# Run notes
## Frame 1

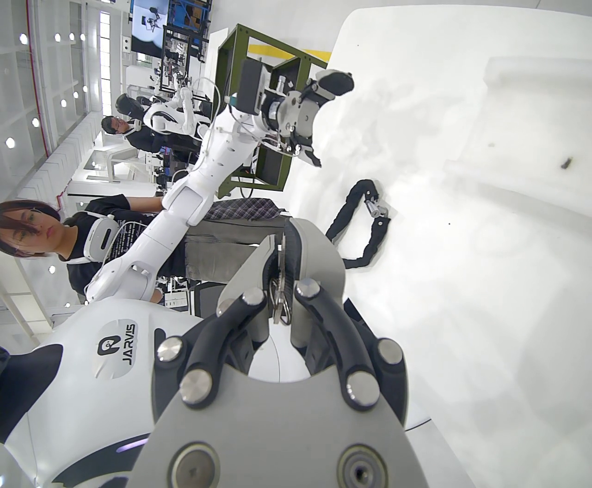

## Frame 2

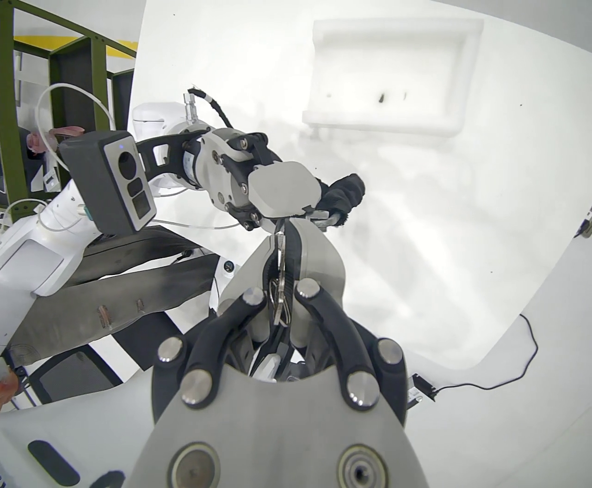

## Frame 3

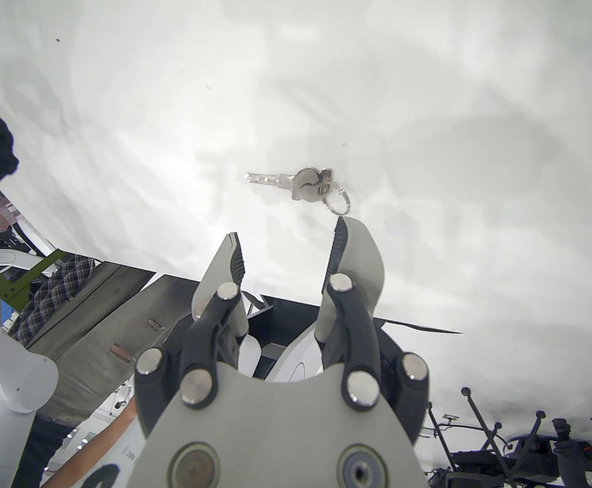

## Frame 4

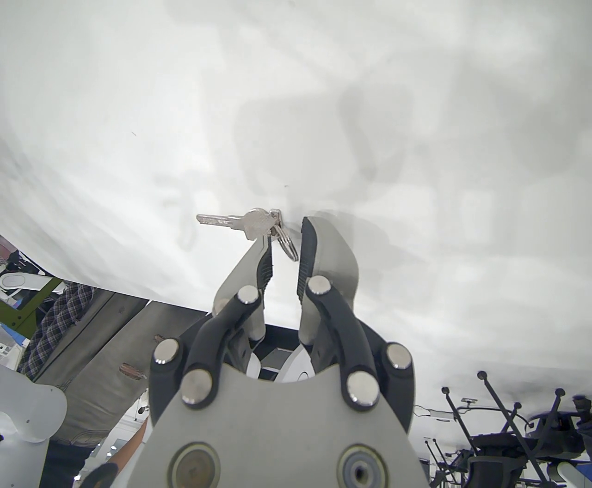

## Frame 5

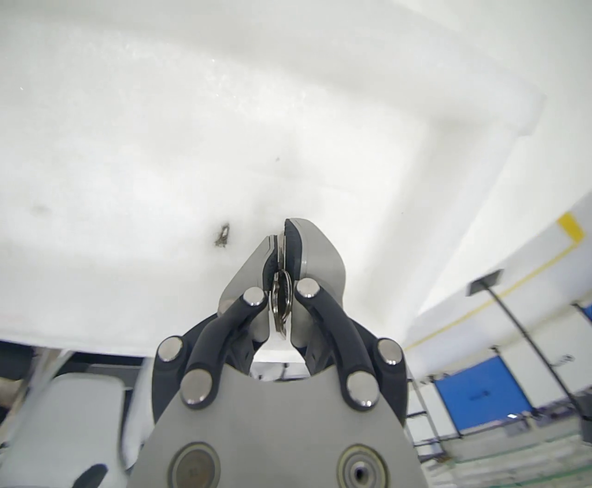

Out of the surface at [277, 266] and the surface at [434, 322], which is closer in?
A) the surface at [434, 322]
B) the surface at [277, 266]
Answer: B)
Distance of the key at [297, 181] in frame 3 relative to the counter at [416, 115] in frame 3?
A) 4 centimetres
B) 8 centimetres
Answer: B)
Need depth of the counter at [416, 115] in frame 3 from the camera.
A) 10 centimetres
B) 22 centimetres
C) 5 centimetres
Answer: A)
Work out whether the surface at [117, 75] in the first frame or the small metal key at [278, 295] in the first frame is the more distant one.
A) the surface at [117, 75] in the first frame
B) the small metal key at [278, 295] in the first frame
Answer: A)
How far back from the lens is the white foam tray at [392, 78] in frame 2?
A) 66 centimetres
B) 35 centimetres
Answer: B)
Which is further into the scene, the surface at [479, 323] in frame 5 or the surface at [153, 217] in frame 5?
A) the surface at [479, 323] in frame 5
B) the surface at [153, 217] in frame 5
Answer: A)
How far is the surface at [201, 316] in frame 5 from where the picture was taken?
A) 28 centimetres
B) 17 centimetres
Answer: A)
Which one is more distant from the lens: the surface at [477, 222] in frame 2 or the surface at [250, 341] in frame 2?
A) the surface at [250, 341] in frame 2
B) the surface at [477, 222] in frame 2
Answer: B)
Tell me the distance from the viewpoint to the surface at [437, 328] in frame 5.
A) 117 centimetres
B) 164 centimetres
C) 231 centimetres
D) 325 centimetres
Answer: C)
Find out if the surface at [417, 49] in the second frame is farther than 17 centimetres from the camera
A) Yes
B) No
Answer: A)
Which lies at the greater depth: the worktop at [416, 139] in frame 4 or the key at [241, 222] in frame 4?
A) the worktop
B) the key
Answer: B)
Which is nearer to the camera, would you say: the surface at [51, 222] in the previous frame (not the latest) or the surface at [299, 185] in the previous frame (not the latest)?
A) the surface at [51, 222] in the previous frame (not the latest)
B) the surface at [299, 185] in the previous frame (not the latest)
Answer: B)
